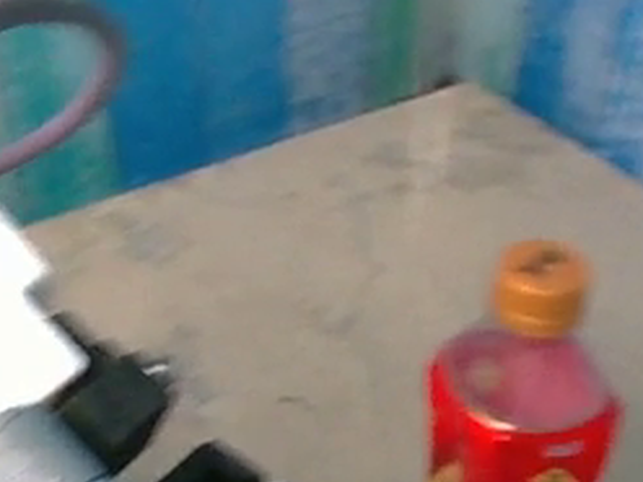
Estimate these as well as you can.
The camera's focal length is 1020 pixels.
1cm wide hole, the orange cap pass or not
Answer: nope
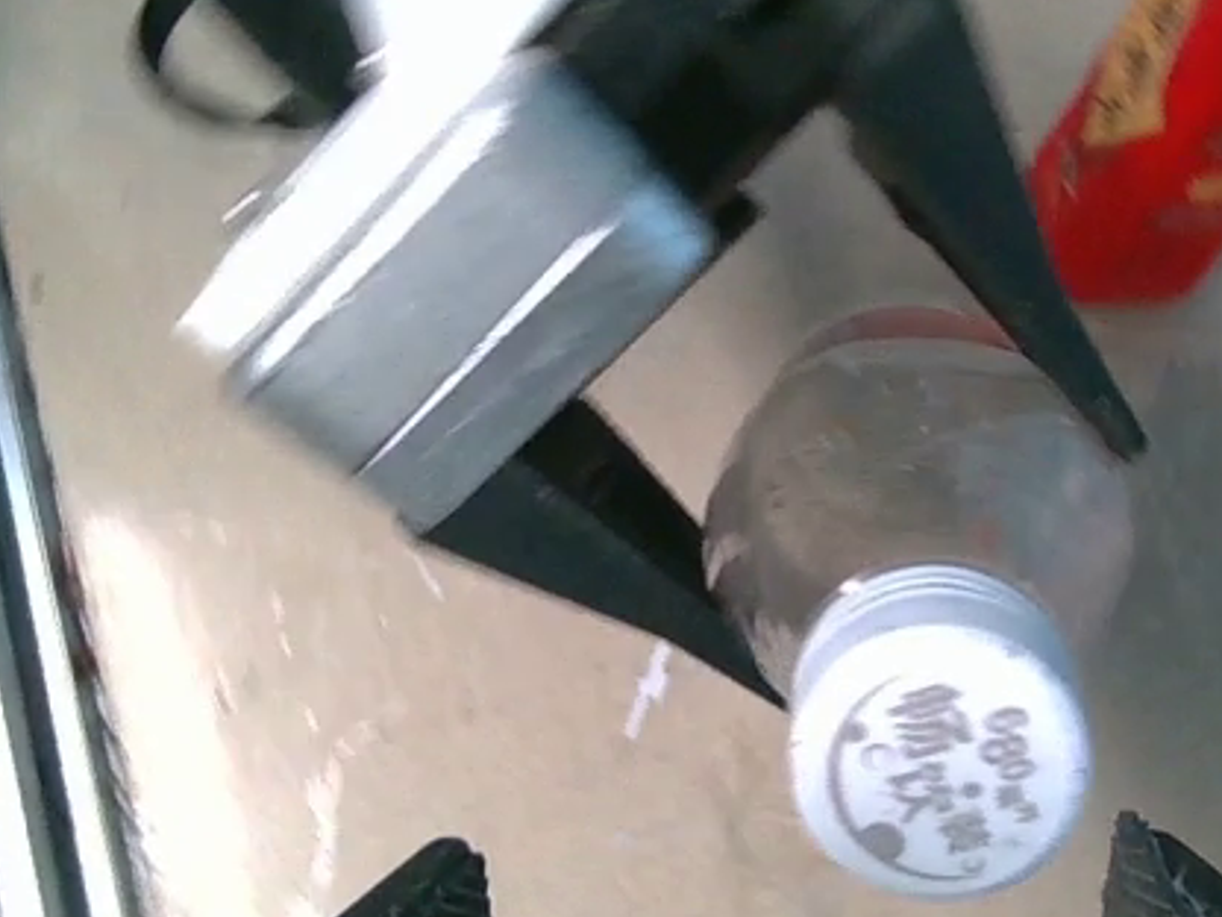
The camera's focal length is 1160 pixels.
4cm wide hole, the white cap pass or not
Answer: yep
